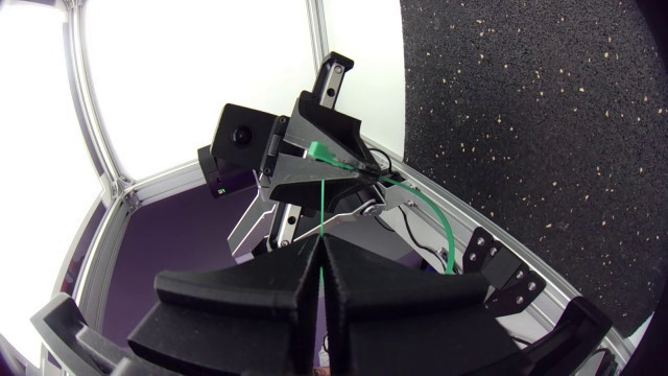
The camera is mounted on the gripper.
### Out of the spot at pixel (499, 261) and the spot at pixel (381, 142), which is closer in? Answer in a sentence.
That's the spot at pixel (499, 261).

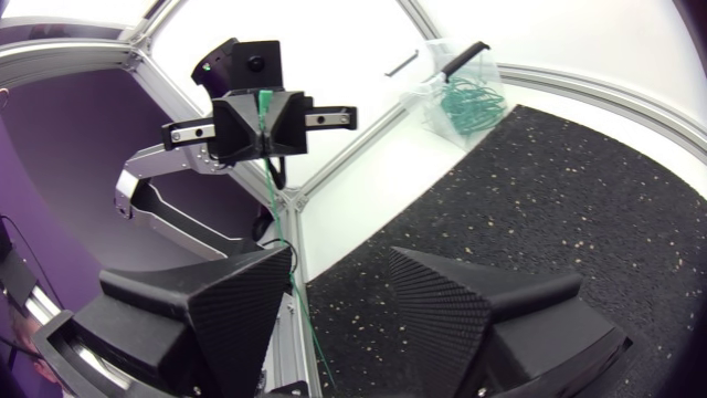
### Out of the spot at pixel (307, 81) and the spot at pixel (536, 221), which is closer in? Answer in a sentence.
That's the spot at pixel (536, 221).

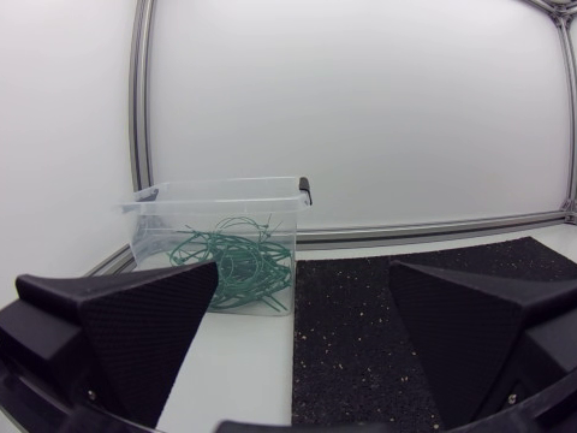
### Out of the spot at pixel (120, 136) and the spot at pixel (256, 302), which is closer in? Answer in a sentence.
That's the spot at pixel (256, 302).

